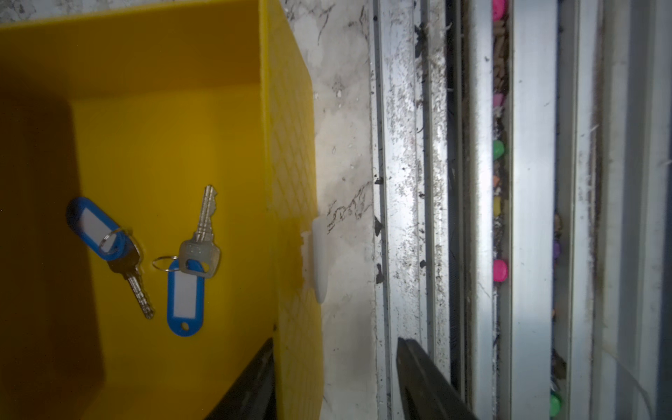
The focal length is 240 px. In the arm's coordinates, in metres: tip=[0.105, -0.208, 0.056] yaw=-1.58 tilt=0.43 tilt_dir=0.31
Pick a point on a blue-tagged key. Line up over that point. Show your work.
Blue-tagged key: at (198, 251)
Spot straight below the gripper: (351, 296)
Error right in the image ≈ -0.096 m
Error up in the image ≈ 0.025 m
Image right, in the arm's axes = (cos(yaw), sin(yaw)) = (cos(-1.58), sin(-1.58)) = (-0.009, -1.000)
Image up, in the arm's axes = (-sin(yaw), cos(yaw)) = (1.000, -0.009)
Move = error right * image right + error up * image up = -0.096 * (-0.009, -1.000) + 0.025 * (1.000, -0.009) = (0.026, 0.096) m
Target = tip + move = (0.105, -0.208) + (0.026, 0.096) = (0.131, -0.112) m
Length of the move = sqrt(0.026^2 + 0.096^2) = 0.099 m
Lined up already (within 0.02 m)? 0.099 >= 0.02, so no
